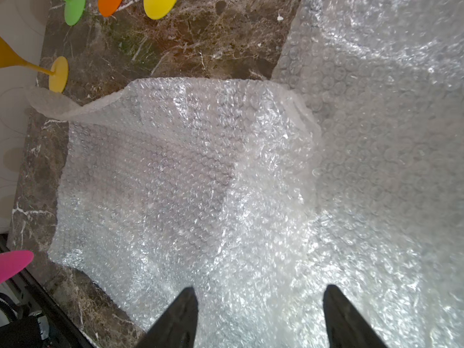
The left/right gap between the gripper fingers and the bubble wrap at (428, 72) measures 11.2 cm right.
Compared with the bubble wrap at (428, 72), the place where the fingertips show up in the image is lower.
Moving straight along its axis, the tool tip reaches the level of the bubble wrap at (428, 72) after 9.6 cm.
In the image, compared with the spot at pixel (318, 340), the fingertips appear higher.
